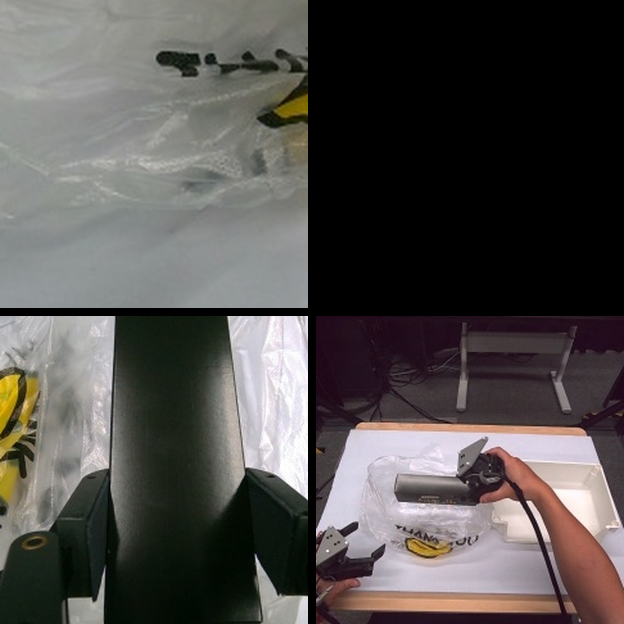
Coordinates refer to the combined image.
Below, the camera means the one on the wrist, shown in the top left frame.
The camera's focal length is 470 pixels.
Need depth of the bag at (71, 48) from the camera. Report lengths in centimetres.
Approx. 14.3 centimetres.
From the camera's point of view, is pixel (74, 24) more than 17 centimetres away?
No.
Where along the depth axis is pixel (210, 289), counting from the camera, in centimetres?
Approx. 14.3 centimetres.
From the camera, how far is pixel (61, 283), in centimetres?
Approx. 13.9 centimetres.
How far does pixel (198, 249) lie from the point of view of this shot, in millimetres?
Approx. 151 millimetres.
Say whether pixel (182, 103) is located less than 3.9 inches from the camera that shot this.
No.
